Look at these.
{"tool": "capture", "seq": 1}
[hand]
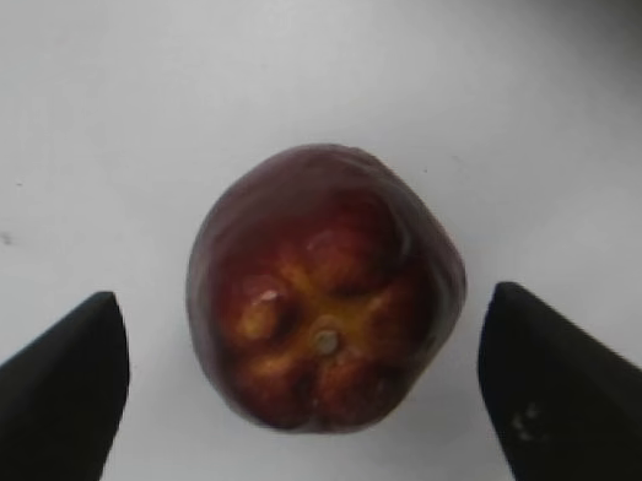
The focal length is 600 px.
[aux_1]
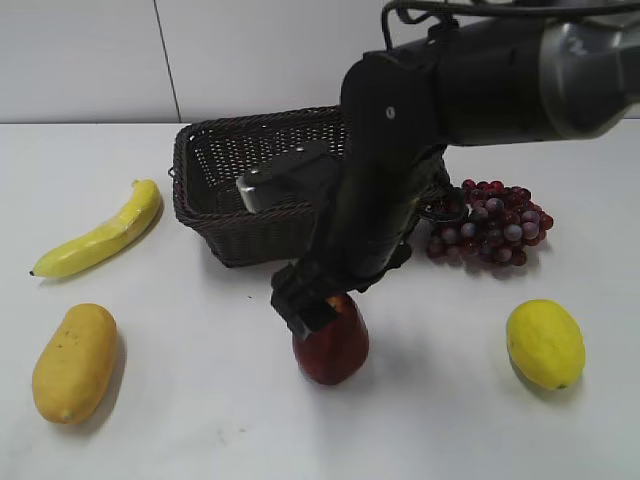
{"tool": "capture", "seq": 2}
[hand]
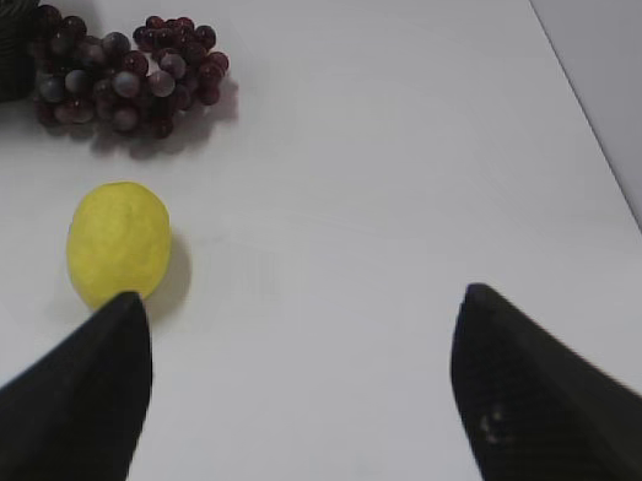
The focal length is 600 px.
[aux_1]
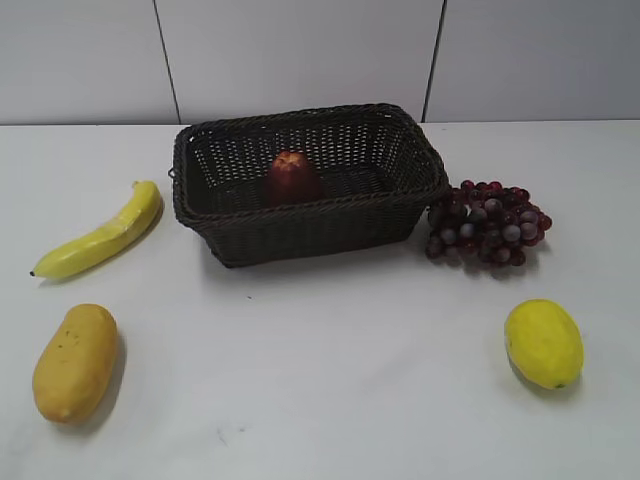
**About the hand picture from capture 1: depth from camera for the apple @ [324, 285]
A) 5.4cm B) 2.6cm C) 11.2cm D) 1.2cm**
C

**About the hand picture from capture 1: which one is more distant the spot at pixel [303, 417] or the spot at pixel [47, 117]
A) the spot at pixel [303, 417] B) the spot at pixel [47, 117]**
B

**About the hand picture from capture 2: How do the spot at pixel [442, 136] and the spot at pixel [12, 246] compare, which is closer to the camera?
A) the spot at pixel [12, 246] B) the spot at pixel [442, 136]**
A

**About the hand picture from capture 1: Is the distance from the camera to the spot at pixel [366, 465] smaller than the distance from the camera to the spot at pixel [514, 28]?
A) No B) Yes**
A

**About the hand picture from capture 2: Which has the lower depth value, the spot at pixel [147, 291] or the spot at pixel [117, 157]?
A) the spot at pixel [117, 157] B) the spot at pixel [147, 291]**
B

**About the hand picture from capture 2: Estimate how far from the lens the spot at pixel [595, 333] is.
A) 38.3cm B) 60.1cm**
A

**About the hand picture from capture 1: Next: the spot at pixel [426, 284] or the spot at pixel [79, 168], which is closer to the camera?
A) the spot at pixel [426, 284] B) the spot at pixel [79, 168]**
A

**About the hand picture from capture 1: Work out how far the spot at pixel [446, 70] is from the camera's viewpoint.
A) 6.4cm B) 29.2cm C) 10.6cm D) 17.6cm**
D

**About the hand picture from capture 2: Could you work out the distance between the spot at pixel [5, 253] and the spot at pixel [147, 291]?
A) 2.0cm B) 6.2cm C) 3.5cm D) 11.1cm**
D

